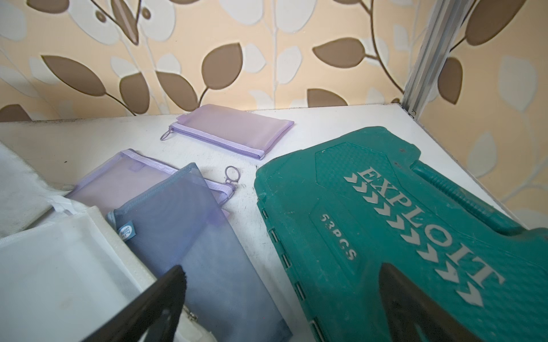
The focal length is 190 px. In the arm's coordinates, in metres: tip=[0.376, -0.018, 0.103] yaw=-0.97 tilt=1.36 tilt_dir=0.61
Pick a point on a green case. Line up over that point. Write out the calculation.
Green case: at (358, 208)
Spot straight below the gripper: (285, 331)
Gap right in the picture ≈ 0.069 m
Gap up in the picture ≈ 0.072 m
Picture right, in the arm's axes = (cos(yaw), sin(yaw)) = (cos(-0.97), sin(-0.97)) = (0.565, -0.825)
Picture up, in the arm's axes = (-sin(yaw), cos(yaw)) = (0.825, 0.565)
Move = gap right * picture right + gap up * picture up = 0.069 * (0.565, -0.825) + 0.072 * (0.825, 0.565) = (0.098, -0.016) m
New position = tip + move = (0.376, -0.018) + (0.098, -0.016) = (0.474, -0.034) m
Length of the move = sqrt(0.098^2 + (-0.016)^2) = 0.099 m
Lined up already (within 0.02 m)? 0.099 >= 0.02, so no
